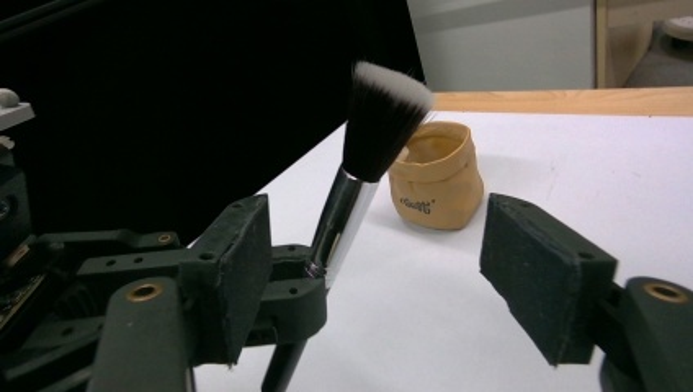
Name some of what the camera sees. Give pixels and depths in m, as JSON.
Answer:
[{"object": "brush", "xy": [360, 175], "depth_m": 0.108}]

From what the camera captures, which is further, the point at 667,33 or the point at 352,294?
the point at 667,33

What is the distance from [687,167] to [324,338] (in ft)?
1.035

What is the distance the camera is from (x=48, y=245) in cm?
13.7

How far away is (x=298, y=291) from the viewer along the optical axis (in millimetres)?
119

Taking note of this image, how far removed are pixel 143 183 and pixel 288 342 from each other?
101.0 centimetres

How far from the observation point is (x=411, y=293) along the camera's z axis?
28.4cm

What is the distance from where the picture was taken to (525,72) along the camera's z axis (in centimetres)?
140.8

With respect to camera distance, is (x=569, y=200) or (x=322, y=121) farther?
(x=322, y=121)

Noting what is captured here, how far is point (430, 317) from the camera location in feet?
0.853

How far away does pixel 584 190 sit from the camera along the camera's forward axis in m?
0.299

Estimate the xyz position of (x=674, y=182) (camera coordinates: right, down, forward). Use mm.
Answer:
(252, -10, 271)

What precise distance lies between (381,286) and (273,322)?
0.632 ft

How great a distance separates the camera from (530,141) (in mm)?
379

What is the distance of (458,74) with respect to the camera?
1572mm

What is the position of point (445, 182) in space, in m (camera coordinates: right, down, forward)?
(0.081, -0.011, 0.289)

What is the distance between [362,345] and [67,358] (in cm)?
21.3
